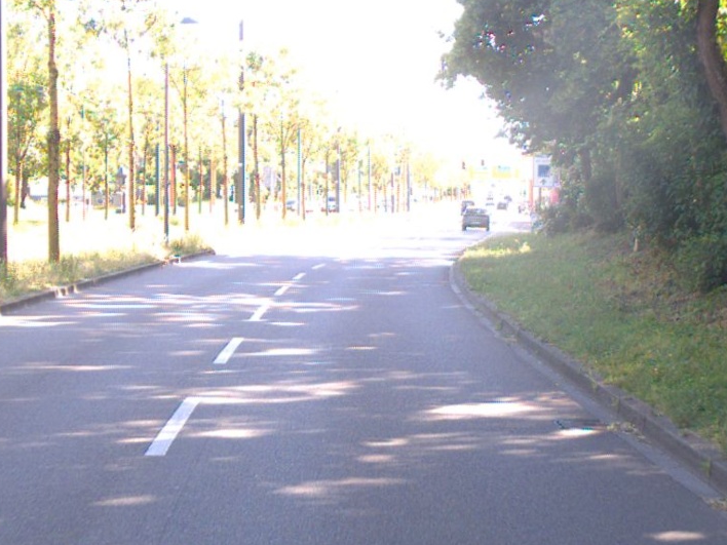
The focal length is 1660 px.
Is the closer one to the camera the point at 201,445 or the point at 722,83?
the point at 201,445

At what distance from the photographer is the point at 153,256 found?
1499 inches

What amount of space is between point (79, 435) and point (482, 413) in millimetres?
3278

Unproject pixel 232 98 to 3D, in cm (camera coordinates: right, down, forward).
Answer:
(-474, -604, 6002)

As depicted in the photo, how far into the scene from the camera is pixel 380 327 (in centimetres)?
2100

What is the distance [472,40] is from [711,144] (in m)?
22.7

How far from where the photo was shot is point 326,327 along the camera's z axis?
818 inches

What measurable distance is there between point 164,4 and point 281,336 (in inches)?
925

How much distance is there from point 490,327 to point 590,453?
10513 mm

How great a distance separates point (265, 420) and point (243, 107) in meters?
48.5

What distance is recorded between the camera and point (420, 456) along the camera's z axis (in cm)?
1035

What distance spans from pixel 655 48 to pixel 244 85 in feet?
144

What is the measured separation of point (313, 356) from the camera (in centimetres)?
1710

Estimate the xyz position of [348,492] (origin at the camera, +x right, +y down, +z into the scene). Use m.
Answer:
(-0.08, 1.13, 9.02)

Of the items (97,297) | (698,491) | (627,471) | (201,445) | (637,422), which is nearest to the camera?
(698,491)

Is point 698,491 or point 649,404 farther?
point 649,404

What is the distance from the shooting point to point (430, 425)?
38.9ft

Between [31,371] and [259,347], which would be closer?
[31,371]

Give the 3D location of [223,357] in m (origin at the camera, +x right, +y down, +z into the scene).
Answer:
(-1.41, 0.82, 16.67)

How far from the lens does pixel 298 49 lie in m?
70.8

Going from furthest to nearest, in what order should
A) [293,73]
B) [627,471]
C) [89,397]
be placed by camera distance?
1. [293,73]
2. [89,397]
3. [627,471]

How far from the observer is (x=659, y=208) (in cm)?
2043

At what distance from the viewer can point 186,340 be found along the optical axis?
1866 centimetres
